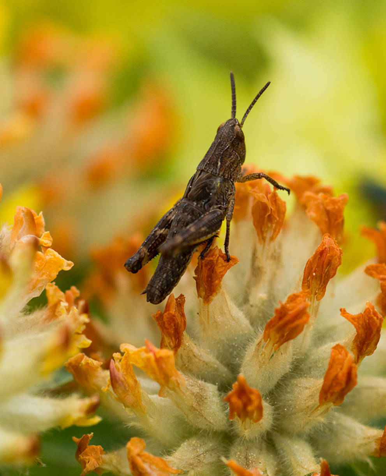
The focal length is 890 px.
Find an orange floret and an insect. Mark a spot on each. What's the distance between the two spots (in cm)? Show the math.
Orange floret: at (321, 267), depth ≈ 7.3 cm
Insect: at (198, 207), depth ≈ 8.3 cm
Difference in the image plane ≈ 1.1 cm
Depth difference = 8.3 − 7.3 = 1.0 cm
Total distance = √(difference in the image plane² + depth difference²) = √(1.1² + 1.0²) = 1.5 cm
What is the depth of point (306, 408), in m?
0.072
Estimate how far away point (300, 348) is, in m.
0.076
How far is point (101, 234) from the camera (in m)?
0.118
